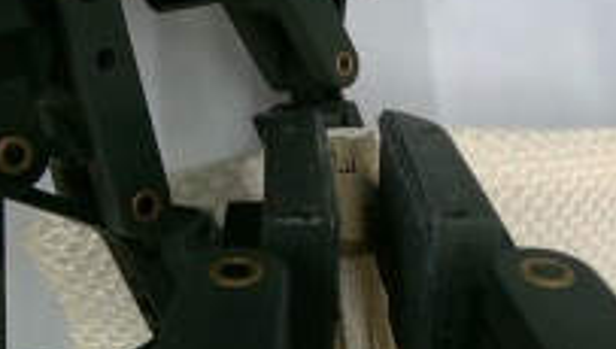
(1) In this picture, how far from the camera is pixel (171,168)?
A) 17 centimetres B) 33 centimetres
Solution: A
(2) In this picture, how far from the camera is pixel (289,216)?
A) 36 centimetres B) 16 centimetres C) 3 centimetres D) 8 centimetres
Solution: D
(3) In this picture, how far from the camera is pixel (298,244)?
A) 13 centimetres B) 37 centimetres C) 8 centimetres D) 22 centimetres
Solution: C
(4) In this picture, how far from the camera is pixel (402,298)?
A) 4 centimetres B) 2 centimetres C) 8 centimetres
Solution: C
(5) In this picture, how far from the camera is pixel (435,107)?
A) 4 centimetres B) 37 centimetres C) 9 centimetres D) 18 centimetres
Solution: D
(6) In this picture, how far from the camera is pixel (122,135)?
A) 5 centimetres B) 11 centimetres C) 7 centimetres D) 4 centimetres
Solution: B
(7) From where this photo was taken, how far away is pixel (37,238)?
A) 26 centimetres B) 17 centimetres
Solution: B
